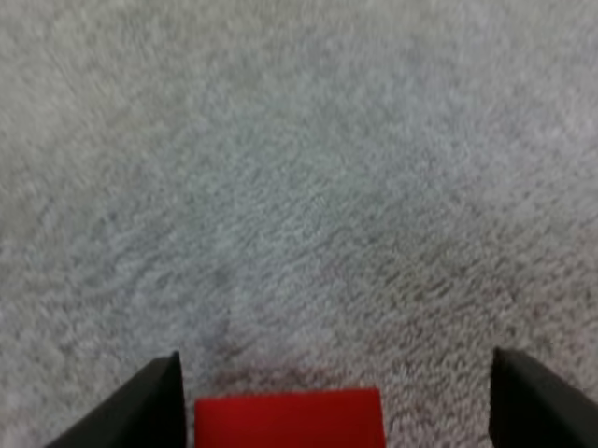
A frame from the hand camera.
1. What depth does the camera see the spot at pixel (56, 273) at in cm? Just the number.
16.5
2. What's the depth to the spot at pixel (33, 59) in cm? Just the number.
18.8
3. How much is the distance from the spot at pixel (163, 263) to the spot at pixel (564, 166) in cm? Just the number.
13.2
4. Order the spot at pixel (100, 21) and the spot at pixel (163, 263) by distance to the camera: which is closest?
spot at pixel (163, 263)
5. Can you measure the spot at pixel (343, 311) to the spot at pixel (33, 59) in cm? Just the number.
13.0
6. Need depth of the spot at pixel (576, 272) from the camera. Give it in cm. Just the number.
17.5
